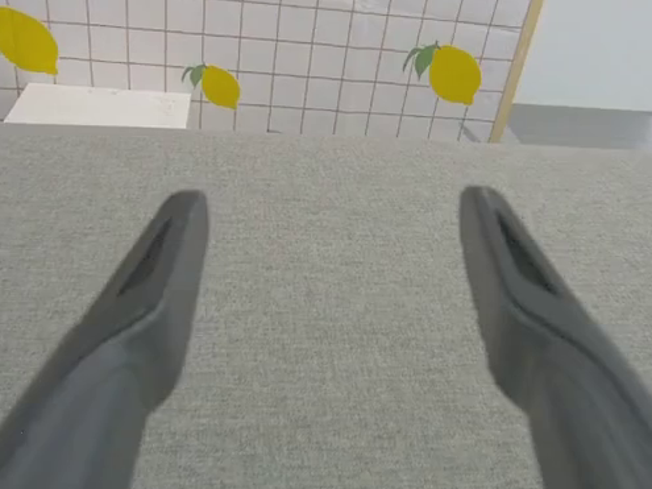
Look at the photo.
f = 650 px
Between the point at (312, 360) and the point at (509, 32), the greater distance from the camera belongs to the point at (509, 32).
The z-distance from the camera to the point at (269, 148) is 37.9 cm.
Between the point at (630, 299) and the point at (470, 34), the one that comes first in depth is the point at (630, 299).
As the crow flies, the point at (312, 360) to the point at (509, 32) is 77.0 cm.
